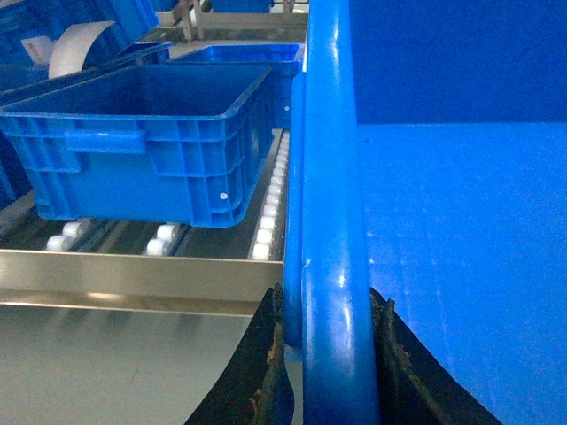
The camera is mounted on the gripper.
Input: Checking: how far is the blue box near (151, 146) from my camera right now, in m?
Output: 0.446 m.
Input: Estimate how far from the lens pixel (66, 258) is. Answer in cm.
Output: 44.7 cm.
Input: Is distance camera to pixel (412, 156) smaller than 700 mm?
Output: Yep.
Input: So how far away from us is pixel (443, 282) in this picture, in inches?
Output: 9.2 in.
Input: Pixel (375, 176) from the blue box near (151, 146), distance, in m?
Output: 0.296 m.
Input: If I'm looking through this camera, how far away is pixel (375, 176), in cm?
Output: 28.4 cm.
